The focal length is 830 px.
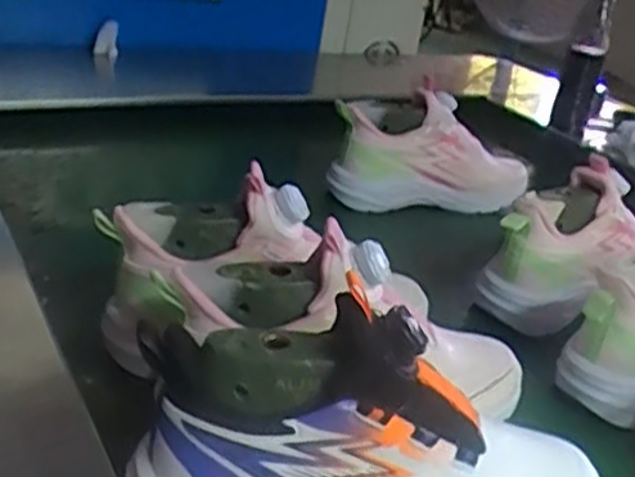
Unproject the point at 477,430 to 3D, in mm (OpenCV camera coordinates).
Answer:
(88, 105, 464)

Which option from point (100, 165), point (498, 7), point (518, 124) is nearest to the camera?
point (100, 165)

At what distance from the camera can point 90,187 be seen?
101.7cm

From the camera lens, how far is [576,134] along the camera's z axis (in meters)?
1.15

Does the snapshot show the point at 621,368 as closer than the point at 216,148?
Yes

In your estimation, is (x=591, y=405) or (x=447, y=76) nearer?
(x=591, y=405)

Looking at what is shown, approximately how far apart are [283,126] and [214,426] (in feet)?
2.79

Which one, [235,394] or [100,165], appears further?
[100,165]

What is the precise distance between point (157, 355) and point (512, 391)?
268 mm

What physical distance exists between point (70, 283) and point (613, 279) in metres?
0.42

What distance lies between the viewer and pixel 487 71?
5.299ft

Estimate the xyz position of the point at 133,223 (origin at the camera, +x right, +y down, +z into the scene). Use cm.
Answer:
(-12.3, -1.0, 55.0)

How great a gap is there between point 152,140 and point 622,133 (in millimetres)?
616

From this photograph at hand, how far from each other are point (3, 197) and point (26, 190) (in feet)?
0.09

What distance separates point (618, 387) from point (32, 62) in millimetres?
881

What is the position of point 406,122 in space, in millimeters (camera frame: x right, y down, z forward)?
(94, -122, 877)

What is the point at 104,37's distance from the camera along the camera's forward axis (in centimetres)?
112.5

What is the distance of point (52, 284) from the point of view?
692mm

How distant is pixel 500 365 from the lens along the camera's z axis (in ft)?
1.91

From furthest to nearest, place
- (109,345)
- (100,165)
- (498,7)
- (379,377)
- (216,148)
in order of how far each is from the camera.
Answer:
1. (498,7)
2. (216,148)
3. (100,165)
4. (109,345)
5. (379,377)

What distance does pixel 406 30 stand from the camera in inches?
53.26

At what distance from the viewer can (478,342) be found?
1.950 ft

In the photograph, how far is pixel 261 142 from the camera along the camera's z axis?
1.21m
